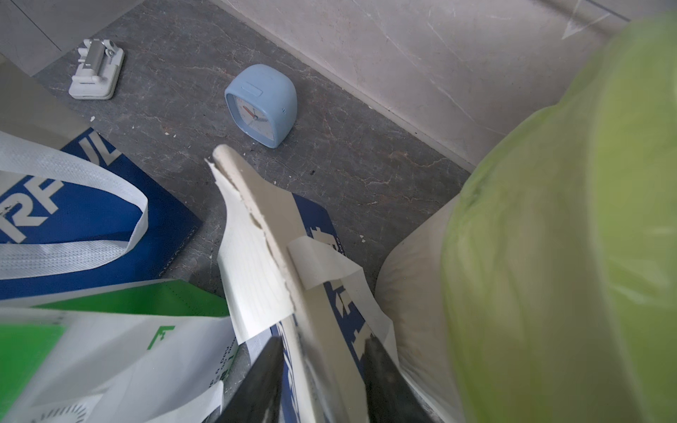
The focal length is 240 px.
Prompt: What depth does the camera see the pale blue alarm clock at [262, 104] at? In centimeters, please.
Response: 32.4 centimeters

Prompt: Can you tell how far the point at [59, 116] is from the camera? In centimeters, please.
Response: 17.9 centimeters

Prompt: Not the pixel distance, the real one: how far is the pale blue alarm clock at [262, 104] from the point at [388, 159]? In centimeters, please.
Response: 22.2 centimeters

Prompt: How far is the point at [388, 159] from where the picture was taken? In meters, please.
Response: 0.415 meters

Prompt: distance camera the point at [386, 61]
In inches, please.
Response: 15.8 inches

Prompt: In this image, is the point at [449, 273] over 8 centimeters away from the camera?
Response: Yes

